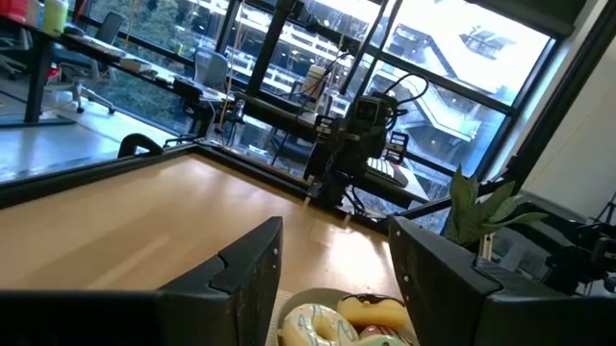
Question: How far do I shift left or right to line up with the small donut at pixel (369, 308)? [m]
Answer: Right 0.054m.

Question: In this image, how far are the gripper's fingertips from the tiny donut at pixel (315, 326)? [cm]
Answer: Roughly 24.9cm.

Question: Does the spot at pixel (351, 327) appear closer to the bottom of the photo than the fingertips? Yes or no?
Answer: Yes.

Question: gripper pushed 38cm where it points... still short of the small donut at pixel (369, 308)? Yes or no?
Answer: No.

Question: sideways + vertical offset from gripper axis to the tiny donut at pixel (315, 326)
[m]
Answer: Left 0.006m / down 0.199m.

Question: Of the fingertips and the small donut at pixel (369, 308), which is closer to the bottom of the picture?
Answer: The small donut at pixel (369, 308).

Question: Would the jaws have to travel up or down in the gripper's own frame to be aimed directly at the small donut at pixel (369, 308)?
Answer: Down.

